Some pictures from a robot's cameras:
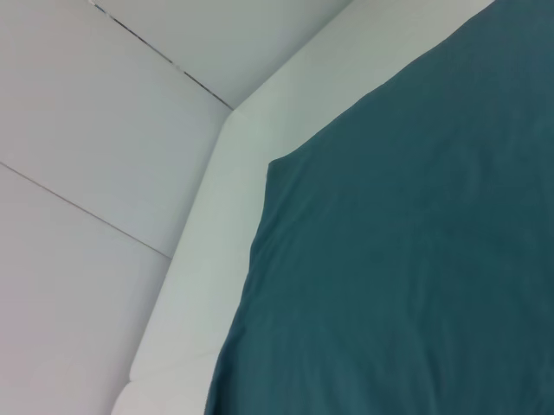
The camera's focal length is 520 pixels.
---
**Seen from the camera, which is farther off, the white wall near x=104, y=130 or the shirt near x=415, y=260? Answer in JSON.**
{"answer": "white wall"}

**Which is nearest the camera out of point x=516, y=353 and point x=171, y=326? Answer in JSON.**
{"answer": "point x=516, y=353"}

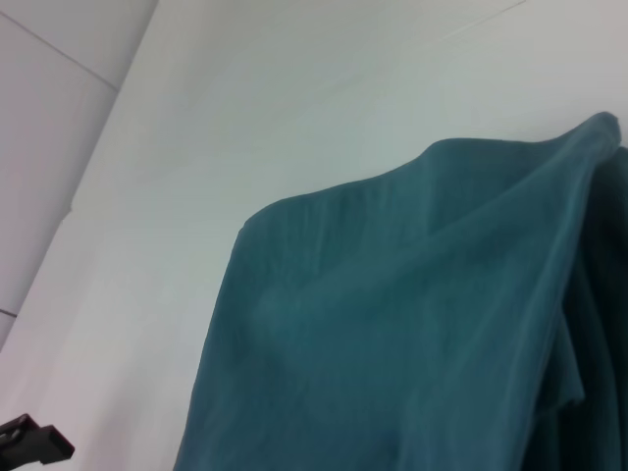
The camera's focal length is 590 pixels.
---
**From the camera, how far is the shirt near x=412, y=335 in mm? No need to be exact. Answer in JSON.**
{"answer_mm": 286}

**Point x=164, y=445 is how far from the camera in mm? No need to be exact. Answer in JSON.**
{"answer_mm": 411}

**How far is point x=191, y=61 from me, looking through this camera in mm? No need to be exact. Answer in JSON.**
{"answer_mm": 754}

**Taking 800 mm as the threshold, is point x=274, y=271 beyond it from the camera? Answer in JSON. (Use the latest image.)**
{"answer": false}

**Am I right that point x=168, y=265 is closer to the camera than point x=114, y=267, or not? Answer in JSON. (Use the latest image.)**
{"answer": true}

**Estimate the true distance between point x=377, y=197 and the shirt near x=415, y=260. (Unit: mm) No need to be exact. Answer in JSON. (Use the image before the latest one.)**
{"answer_mm": 104}

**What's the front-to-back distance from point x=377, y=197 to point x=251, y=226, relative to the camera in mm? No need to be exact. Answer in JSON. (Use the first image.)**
{"answer_mm": 207}

